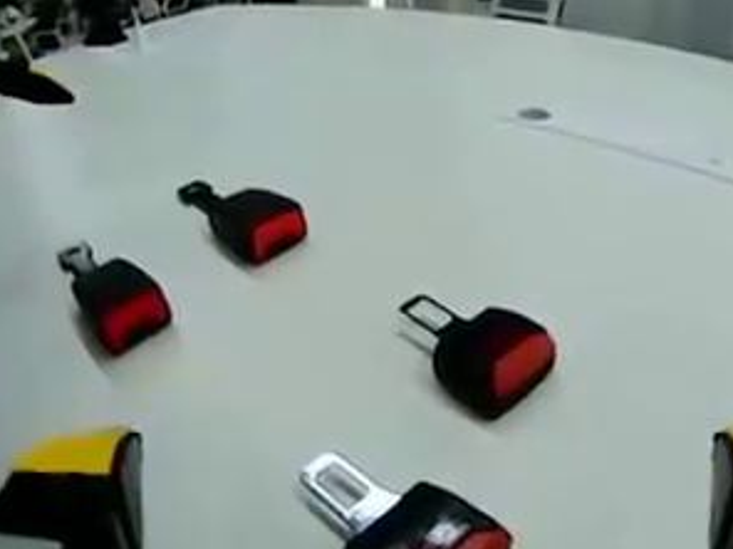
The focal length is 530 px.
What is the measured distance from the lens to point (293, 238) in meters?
0.37

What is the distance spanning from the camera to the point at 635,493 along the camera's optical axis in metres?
0.19

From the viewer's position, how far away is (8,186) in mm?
512

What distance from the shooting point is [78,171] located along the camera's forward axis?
20.63 inches

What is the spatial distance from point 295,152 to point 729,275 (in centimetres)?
40.8

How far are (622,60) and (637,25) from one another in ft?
0.90

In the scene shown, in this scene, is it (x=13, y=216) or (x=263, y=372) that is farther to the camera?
(x=13, y=216)

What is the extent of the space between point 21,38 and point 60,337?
4744 millimetres

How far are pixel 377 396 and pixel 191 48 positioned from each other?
3.428ft

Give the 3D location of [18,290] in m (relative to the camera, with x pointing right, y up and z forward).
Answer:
(-0.275, -0.022, 0.347)

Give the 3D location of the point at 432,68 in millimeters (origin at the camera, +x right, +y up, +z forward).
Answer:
(99, 317, 754)

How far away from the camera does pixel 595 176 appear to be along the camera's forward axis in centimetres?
43.0

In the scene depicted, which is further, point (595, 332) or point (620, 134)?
point (620, 134)

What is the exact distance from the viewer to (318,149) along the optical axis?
0.52m

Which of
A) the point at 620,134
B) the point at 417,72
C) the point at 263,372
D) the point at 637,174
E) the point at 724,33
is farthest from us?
the point at 724,33

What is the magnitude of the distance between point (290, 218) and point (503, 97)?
1.278 ft

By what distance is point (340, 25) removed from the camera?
3.615 ft

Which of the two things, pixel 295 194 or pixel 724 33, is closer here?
pixel 295 194

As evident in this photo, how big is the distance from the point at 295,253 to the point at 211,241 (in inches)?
2.83

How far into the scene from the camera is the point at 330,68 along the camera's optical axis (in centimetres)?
78.3

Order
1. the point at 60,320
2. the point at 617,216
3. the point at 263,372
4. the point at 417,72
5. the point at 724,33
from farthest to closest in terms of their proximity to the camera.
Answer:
the point at 724,33, the point at 417,72, the point at 617,216, the point at 60,320, the point at 263,372

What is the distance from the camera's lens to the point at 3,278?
361 millimetres

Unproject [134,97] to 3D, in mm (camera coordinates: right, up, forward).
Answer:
(-381, 274, 753)
